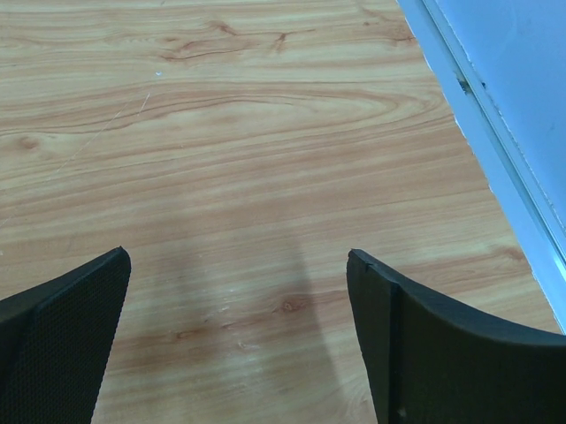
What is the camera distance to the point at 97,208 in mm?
186

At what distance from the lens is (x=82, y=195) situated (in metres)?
0.187

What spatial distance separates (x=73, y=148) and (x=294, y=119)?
12.7 centimetres

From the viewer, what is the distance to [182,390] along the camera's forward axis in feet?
0.542

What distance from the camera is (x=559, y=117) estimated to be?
29.3cm

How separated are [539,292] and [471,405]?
19.6 cm

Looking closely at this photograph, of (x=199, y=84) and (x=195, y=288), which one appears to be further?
(x=199, y=84)

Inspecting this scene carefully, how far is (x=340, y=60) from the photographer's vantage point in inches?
10.39

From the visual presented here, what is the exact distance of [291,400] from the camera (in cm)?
17.5

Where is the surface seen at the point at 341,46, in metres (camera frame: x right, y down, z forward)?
(0.041, -0.116, 0.269)

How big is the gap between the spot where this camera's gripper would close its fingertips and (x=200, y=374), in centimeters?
6.2

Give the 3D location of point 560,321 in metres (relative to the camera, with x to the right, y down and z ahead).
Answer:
(0.157, 0.062, 0.227)

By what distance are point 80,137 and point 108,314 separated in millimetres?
118

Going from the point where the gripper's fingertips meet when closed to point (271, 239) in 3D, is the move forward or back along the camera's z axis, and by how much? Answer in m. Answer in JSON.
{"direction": "forward", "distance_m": 0.054}

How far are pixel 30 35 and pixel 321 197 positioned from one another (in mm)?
199

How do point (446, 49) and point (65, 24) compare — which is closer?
point (65, 24)

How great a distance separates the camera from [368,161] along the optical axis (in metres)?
0.236

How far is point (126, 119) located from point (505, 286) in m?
0.235

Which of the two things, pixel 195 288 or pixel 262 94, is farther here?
pixel 262 94

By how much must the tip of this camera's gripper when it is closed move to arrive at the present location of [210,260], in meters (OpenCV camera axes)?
(-0.019, 0.006, 0.042)

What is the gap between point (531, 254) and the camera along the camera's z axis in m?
0.247

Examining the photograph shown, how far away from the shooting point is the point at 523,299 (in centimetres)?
22.4

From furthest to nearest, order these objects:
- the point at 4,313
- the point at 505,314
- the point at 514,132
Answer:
the point at 514,132 → the point at 505,314 → the point at 4,313

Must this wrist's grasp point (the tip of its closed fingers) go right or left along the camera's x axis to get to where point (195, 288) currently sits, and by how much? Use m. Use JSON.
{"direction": "left", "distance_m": 0.025}

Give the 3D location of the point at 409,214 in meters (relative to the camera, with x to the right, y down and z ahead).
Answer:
(0.073, 0.001, 0.228)

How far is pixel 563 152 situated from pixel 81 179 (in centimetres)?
32.9

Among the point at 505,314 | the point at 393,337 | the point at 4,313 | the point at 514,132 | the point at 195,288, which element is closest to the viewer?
the point at 4,313
